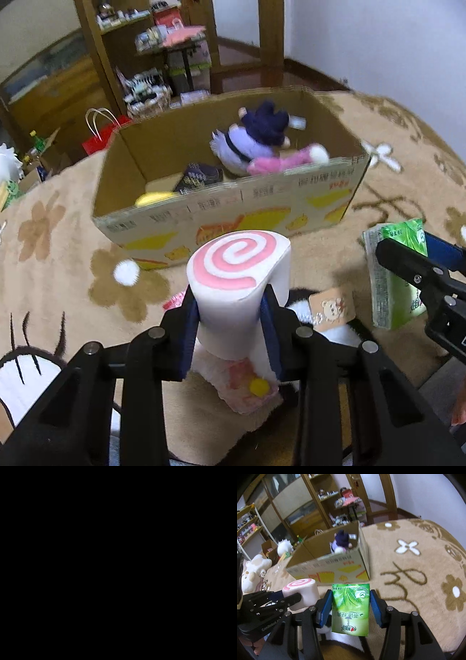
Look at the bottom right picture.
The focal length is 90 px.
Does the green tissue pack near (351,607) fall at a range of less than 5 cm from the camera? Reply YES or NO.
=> NO.
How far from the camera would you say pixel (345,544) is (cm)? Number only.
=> 25.3
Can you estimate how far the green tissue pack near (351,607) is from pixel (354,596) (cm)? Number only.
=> 1.5
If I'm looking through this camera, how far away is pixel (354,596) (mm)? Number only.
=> 107
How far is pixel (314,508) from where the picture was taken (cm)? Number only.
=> 105.5
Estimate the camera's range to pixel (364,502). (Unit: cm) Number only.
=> 144.6
